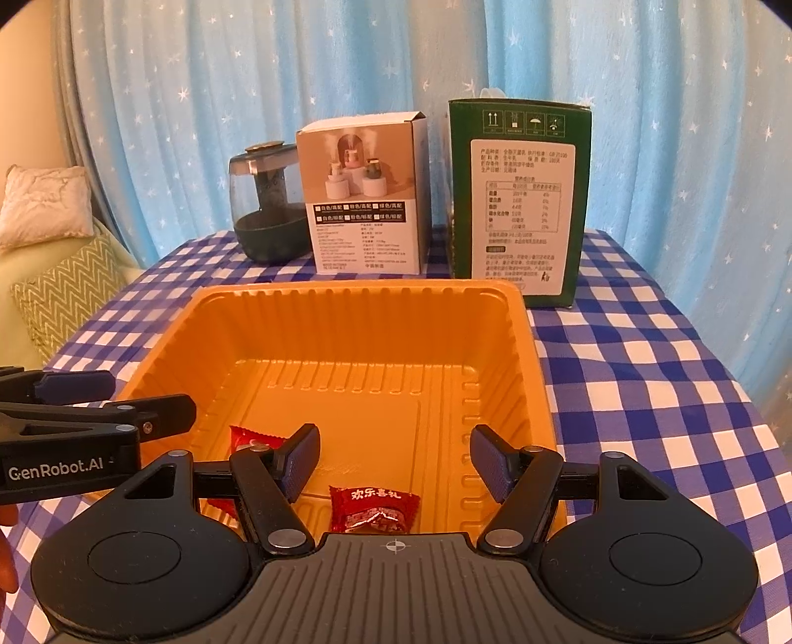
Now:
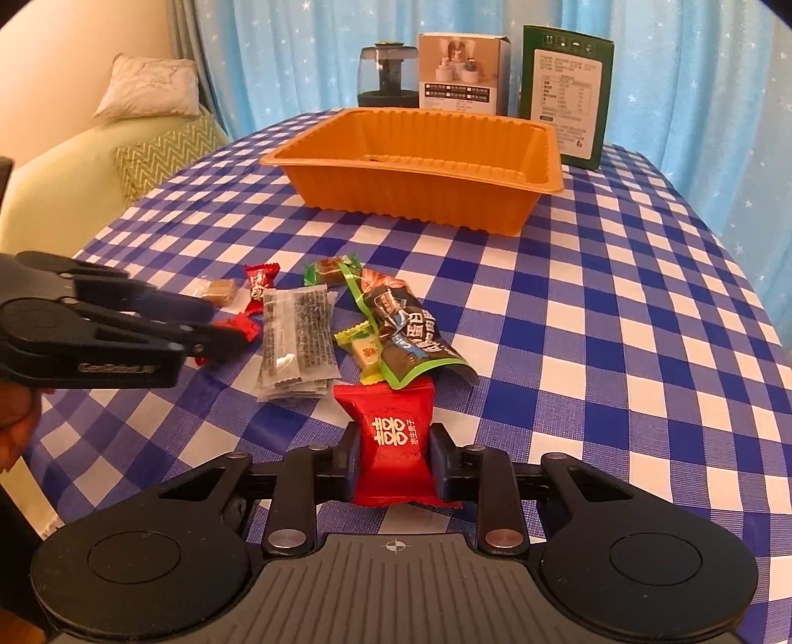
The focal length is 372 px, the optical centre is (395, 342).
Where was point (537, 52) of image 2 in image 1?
[476, 144]
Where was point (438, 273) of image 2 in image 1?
out of view
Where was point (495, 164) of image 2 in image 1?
[429, 360]
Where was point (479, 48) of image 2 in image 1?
[383, 141]
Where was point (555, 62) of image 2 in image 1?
[504, 156]
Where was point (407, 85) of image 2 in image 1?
[296, 200]
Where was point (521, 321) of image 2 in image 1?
out of view
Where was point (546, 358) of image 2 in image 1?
out of view
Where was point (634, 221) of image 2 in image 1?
[644, 422]
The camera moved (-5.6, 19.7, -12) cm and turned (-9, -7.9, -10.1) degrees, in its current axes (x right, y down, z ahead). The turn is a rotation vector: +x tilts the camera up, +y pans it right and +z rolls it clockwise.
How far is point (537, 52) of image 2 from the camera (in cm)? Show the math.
In image 1: (476, 144)
Lens distortion: too large to triangulate
Depth by eye: about 35.1 cm
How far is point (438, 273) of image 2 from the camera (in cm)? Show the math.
In image 1: out of view, so can't triangulate
Depth by eye: about 27.4 cm
